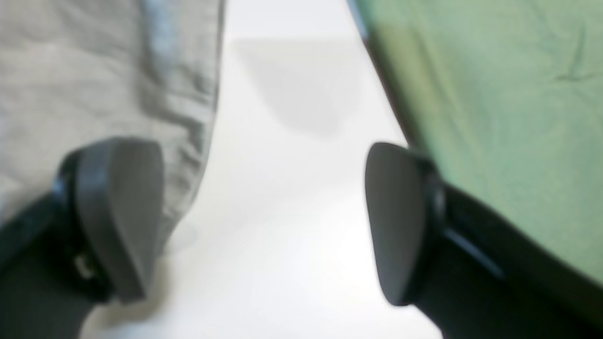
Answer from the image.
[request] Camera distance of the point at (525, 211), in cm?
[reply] 27 cm
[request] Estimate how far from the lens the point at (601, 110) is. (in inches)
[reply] 13 in
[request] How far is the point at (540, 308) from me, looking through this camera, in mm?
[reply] 58 mm
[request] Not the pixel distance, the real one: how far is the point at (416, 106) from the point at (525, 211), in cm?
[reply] 10 cm
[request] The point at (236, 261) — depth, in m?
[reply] 0.21 m
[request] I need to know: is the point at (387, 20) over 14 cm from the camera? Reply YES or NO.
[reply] YES
